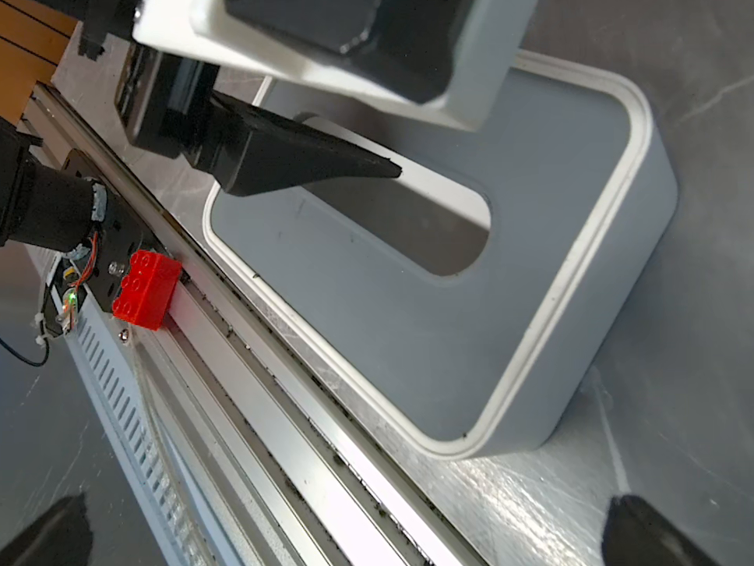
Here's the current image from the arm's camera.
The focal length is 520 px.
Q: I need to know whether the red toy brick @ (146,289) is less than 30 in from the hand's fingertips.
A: yes
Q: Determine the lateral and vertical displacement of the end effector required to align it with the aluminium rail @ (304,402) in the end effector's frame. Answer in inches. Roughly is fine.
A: Move the gripper 1 in to the left and 5 in down.
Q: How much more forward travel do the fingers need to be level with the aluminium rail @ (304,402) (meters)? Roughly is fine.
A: Still 0.15 m.
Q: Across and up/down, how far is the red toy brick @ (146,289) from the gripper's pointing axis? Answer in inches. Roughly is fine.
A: Aligning the claw with the red toy brick @ (146,289) in the gripper's frame takes 6 in to the left and 4 in down.
